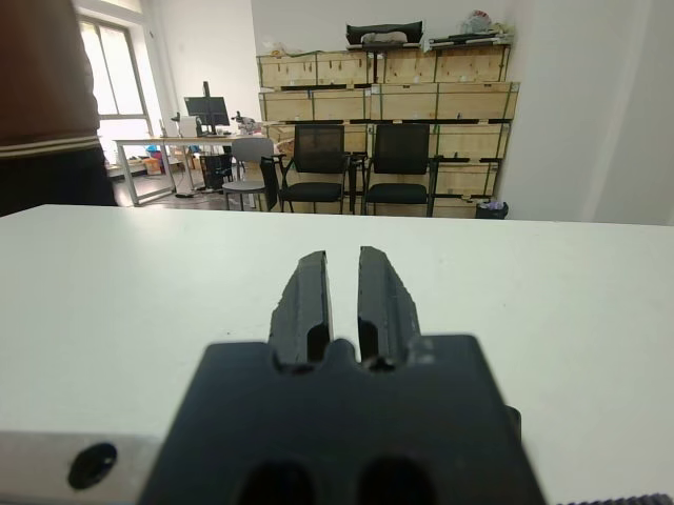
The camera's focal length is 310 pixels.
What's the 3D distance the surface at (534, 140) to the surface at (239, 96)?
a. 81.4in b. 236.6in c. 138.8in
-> c.
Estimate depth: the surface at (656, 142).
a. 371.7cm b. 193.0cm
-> b.
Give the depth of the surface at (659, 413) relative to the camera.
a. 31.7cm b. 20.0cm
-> b.
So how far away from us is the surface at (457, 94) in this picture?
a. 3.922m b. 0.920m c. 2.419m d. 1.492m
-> c.
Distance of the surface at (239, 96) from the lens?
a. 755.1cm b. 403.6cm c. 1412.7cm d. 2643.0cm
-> b.
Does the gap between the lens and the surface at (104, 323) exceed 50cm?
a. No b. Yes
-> a.
